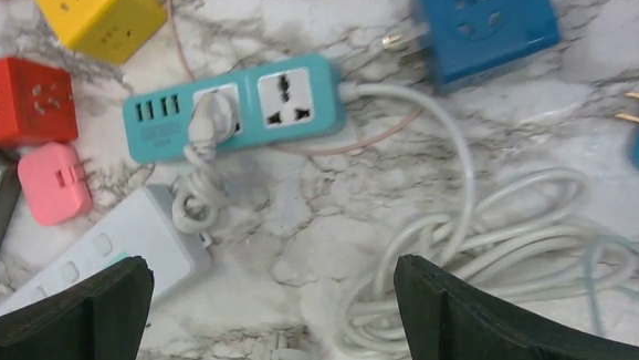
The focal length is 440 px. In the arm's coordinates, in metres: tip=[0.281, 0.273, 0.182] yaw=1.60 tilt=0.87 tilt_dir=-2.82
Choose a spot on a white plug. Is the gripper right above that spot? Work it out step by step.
White plug: at (205, 120)
Where the gripper would land: (358, 225)
Error right in the image ≈ -0.085 m
Error up in the image ≈ 0.071 m
Image right, in the arm's axes = (cos(yaw), sin(yaw)) = (cos(1.60), sin(1.60)) = (-0.029, 1.000)
Image up, in the arm's axes = (-sin(yaw), cos(yaw)) = (-1.000, -0.029)
Move = error right * image right + error up * image up = -0.085 * (-0.029, 1.000) + 0.071 * (-1.000, -0.029) = (-0.069, -0.087) m
Target = tip + move = (0.281, 0.273) + (-0.069, -0.087) = (0.212, 0.186) m
Distance to move = sqrt((-0.069)^2 + (-0.087)^2) = 0.111 m
Lined up (within 0.02 m)? 0.111 >= 0.02, so no
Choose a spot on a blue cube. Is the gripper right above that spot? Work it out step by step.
Blue cube: at (481, 9)
Where the gripper would land: (358, 225)
Error right in the image ≈ 0.074 m
Error up in the image ≈ 0.116 m
Image right, in the arm's axes = (cos(yaw), sin(yaw)) = (cos(1.60), sin(1.60)) = (-0.029, 1.000)
Image up, in the arm's axes = (-sin(yaw), cos(yaw)) = (-1.000, -0.029)
Move = error right * image right + error up * image up = 0.074 * (-0.029, 1.000) + 0.116 * (-1.000, -0.029) = (-0.118, 0.071) m
Target = tip + move = (0.281, 0.273) + (-0.118, 0.071) = (0.163, 0.344) m
Distance to move = sqrt((-0.118)^2 + 0.071^2) = 0.138 m
Lined up (within 0.02 m)? 0.138 >= 0.02, so no
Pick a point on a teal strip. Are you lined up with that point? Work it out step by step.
Teal strip: at (234, 109)
Where the gripper would land: (358, 225)
Error right in the image ≈ -0.075 m
Error up in the image ≈ 0.080 m
Image right, in the arm's axes = (cos(yaw), sin(yaw)) = (cos(1.60), sin(1.60)) = (-0.029, 1.000)
Image up, in the arm's axes = (-sin(yaw), cos(yaw)) = (-1.000, -0.029)
Move = error right * image right + error up * image up = -0.075 * (-0.029, 1.000) + 0.080 * (-1.000, -0.029) = (-0.078, -0.077) m
Target = tip + move = (0.281, 0.273) + (-0.078, -0.077) = (0.203, 0.196) m
Distance to move = sqrt((-0.078)^2 + (-0.077)^2) = 0.110 m
Lined up (within 0.02 m)? 0.110 >= 0.02, so no
